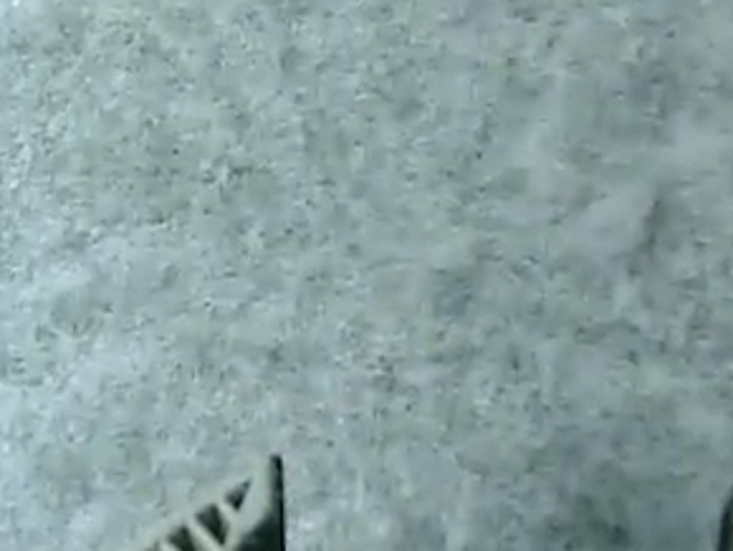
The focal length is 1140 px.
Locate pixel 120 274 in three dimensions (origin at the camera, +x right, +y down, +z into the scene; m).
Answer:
(-0.045, 0.000, 0.208)

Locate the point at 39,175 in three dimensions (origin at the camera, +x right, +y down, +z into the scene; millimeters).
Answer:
(-64, -19, 224)

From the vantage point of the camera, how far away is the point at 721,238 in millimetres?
171

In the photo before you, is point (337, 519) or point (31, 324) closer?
point (337, 519)

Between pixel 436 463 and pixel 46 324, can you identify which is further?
pixel 46 324

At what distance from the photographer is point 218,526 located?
116mm

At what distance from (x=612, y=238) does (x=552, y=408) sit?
0.028 m

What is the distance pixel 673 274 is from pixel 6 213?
0.128m

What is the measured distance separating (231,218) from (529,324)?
5.9 centimetres

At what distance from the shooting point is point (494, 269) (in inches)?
7.17

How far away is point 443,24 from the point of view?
20.3 centimetres

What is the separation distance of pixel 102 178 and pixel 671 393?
0.374ft

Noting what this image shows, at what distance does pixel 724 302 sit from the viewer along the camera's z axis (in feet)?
0.548

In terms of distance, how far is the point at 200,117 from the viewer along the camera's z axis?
215 mm

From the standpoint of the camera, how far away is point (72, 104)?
228 mm

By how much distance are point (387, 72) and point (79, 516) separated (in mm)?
93

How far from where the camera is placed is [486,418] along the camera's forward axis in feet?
0.570

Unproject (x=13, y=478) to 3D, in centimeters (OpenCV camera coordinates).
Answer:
(-6.1, 3.5, 20.0)

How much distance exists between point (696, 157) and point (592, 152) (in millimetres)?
16

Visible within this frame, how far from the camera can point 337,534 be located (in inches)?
6.91

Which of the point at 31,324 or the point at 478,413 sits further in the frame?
the point at 31,324
